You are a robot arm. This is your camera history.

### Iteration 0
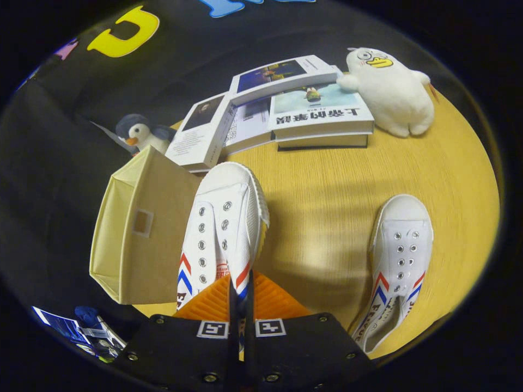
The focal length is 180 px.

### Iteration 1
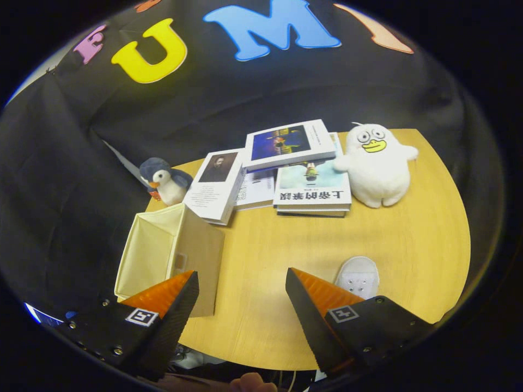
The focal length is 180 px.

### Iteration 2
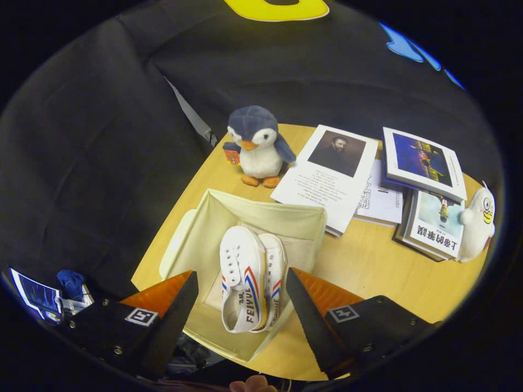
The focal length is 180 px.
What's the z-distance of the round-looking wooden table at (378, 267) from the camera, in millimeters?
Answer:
The round-looking wooden table at (378, 267) is at a depth of 249 mm.
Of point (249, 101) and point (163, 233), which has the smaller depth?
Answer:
When point (249, 101) and point (163, 233) are compared by distance to the camera, the closer is point (163, 233).
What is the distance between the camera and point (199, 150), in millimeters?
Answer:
Looking through the camera, point (199, 150) is about 943 mm away.
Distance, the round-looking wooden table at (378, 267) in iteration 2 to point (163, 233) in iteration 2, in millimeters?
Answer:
The vector from the round-looking wooden table at (378, 267) in iteration 2 to point (163, 233) in iteration 2 has a length of 512 mm.
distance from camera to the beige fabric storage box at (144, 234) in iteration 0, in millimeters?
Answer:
The camera is separated from the beige fabric storage box at (144, 234) in iteration 0 by 200 mm.
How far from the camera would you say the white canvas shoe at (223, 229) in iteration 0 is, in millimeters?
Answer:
The picture puts the white canvas shoe at (223, 229) in iteration 0 at a depth of 139 mm.
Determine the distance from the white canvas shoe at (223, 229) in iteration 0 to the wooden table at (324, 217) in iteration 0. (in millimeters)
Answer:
The white canvas shoe at (223, 229) in iteration 0 and the wooden table at (324, 217) in iteration 0 sit about 173 mm from each other.
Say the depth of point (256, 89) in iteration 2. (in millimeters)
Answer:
Point (256, 89) in iteration 2 appears at a camera distance of 564 mm.
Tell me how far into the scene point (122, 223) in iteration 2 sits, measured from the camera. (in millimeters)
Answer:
Relative to the camera, point (122, 223) in iteration 2 sits at a depth of 688 mm.
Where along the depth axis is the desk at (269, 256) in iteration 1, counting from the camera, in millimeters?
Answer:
The distance from the camera to the desk at (269, 256) in iteration 1 is 393 mm.
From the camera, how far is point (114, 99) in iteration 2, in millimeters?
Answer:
Seen from the camera, point (114, 99) in iteration 2 lies at a depth of 477 mm.
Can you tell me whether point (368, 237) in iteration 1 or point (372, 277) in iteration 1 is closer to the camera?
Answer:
Comparing how far point (368, 237) in iteration 1 and point (372, 277) in iteration 1 are from the camera, the nearer is point (372, 277) in iteration 1.
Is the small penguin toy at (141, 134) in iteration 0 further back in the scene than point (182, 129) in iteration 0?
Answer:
no
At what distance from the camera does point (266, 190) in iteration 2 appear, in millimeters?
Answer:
The camera is separated from point (266, 190) in iteration 2 by 409 mm.
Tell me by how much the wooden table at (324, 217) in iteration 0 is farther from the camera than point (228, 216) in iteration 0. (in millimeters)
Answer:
Depth-wise, the wooden table at (324, 217) in iteration 0 exceeds point (228, 216) in iteration 0 by 117 mm.
